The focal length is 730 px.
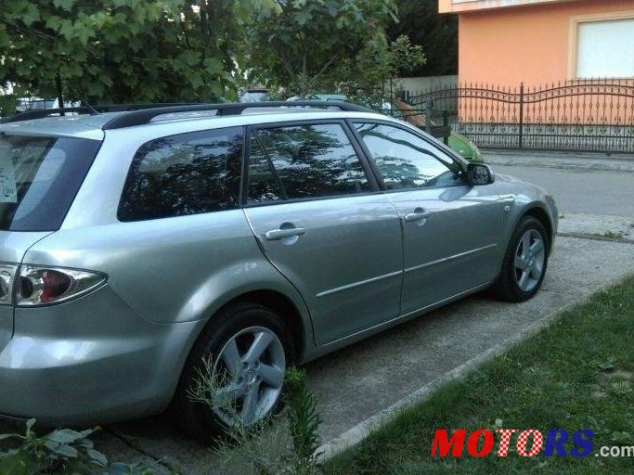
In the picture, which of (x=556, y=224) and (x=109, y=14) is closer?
(x=109, y=14)

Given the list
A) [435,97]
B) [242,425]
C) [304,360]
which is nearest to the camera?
[242,425]

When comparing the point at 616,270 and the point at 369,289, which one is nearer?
the point at 369,289

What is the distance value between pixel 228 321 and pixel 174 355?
13.3 inches

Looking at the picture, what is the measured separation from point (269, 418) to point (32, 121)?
1940 millimetres

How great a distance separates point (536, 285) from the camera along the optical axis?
19.1 feet

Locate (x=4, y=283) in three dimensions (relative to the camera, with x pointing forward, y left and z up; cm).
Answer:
(296, 129, -19)

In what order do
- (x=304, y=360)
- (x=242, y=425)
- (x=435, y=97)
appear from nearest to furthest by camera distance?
(x=242, y=425) → (x=304, y=360) → (x=435, y=97)

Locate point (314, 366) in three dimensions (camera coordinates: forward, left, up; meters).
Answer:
(4.54, 0.02, -0.81)

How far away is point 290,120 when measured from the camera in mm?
4107

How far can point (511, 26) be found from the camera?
19.8 metres

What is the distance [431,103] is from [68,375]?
14283mm

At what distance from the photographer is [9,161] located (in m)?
3.39

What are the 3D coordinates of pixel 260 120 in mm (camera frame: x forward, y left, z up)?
(3947, 308, 638)

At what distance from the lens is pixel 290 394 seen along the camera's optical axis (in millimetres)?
2608

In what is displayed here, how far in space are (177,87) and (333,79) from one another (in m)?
3.52

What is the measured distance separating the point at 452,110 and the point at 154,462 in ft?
64.6

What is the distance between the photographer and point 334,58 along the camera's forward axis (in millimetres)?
8429

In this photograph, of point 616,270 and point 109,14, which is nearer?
point 109,14

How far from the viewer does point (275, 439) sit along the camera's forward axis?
272cm

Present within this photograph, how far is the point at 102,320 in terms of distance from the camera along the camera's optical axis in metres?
2.99

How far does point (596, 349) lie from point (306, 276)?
1.91 metres

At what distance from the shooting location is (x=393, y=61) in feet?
29.4
